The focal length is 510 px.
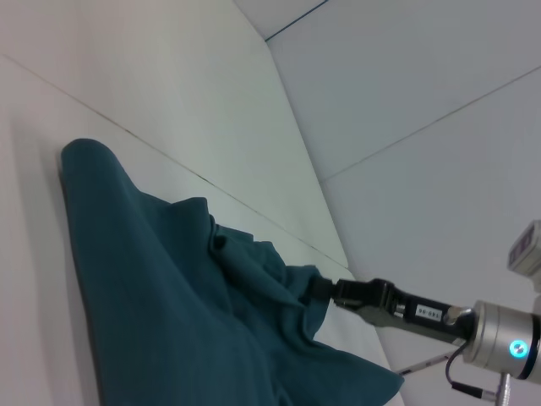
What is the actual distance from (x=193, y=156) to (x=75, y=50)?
6.17 inches

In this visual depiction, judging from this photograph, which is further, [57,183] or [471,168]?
[471,168]

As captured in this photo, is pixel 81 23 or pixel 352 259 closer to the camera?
pixel 81 23

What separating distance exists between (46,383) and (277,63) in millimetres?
997

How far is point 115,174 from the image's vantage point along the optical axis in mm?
341

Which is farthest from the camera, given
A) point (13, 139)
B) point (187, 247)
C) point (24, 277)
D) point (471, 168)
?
point (471, 168)

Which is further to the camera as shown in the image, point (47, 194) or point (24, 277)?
point (47, 194)

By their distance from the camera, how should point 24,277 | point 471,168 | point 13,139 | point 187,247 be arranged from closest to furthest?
point 24,277, point 13,139, point 187,247, point 471,168

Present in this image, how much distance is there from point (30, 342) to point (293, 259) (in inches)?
17.23

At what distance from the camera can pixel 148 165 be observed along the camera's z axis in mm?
450

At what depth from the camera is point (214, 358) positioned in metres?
0.345

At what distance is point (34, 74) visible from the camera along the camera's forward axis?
0.370 m

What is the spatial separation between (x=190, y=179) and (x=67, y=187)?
18.4 centimetres

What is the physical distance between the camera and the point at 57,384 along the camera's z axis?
26.2 centimetres

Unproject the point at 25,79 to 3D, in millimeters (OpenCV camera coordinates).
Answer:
(-164, -88, 358)

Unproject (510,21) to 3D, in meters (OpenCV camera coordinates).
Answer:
(0.436, -0.328, 0.921)

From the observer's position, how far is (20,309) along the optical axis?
0.264 m

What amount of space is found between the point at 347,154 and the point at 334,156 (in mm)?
28

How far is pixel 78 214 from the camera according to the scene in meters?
0.326

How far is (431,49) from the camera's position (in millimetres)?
981

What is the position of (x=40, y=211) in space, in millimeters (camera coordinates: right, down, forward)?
(-134, 3, 310)

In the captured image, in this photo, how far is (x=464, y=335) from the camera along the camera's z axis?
0.500m

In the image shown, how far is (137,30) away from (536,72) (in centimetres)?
67.1
